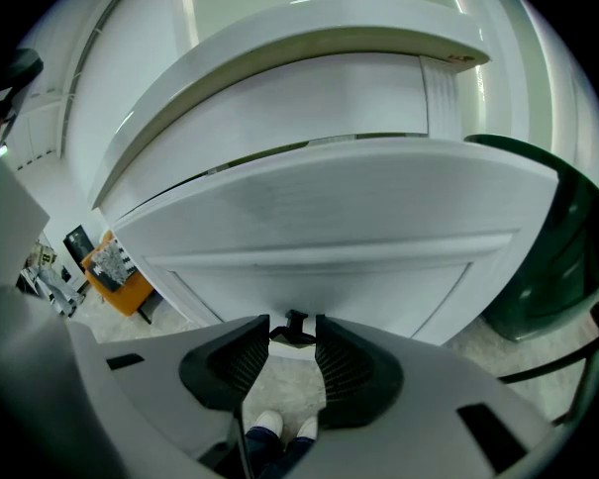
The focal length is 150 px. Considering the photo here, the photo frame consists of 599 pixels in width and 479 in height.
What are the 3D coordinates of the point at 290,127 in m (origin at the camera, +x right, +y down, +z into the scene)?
(-0.009, -0.127, 0.146)

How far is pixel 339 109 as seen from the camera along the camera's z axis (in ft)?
0.419

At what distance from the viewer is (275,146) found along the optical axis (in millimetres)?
162

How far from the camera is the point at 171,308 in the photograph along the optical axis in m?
0.778

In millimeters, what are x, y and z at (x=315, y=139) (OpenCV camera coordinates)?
(19, -113, 151)

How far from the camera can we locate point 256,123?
0.146m

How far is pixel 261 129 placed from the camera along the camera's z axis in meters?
0.150

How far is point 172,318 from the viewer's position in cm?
71.9

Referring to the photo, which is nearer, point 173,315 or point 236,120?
point 236,120

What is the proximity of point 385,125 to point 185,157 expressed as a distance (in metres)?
0.271

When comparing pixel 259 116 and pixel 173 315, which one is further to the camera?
pixel 173 315

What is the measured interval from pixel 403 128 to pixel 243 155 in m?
0.193

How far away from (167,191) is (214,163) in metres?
0.134

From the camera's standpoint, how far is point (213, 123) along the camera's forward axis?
0.148m

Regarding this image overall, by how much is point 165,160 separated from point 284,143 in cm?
20.9

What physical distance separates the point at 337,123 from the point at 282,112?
0.061 m

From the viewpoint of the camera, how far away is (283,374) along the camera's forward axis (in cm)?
45.0

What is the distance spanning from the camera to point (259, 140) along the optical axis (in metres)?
0.158

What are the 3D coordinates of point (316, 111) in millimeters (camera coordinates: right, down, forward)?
(19, -137, 132)

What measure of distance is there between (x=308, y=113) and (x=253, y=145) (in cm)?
7.5
